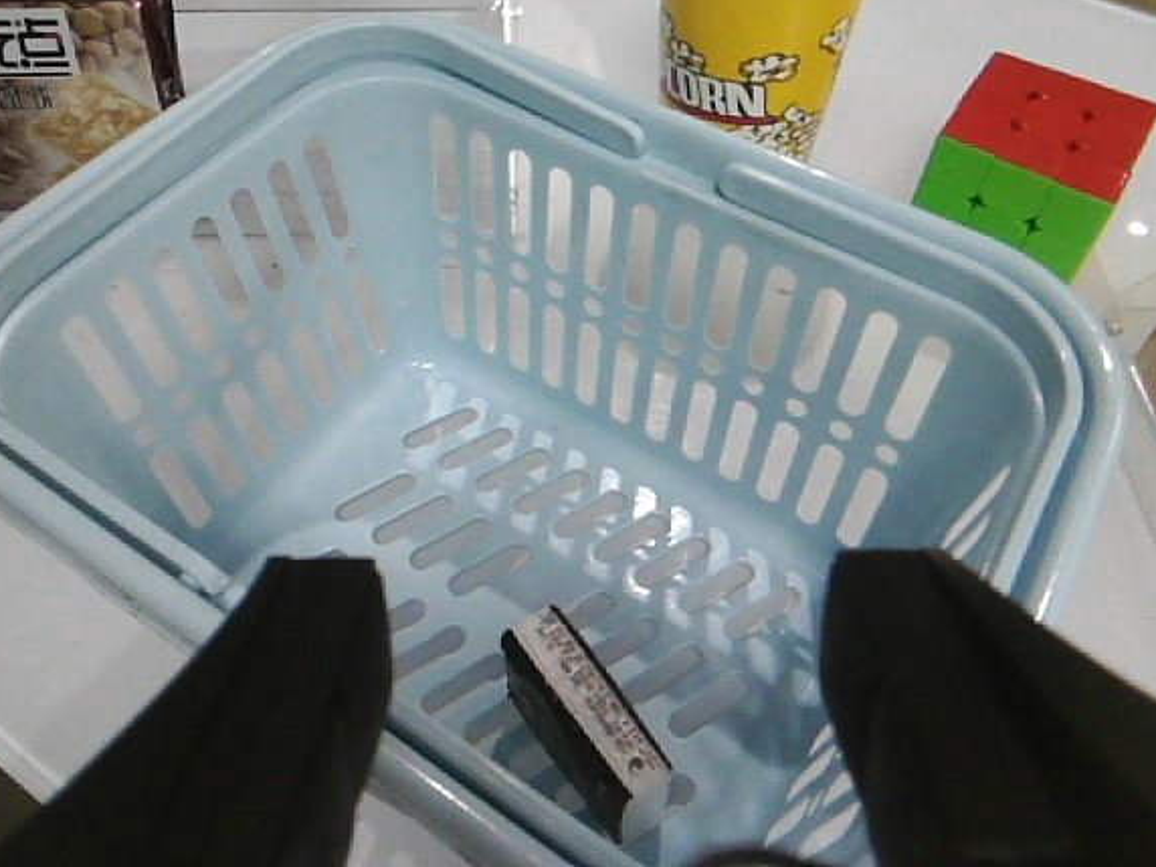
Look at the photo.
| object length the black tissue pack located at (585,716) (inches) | 3.3 |
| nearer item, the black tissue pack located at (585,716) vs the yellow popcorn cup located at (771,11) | black tissue pack |
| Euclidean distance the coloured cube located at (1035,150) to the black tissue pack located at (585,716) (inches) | 13.5 |
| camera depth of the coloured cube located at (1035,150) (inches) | 19.1 |
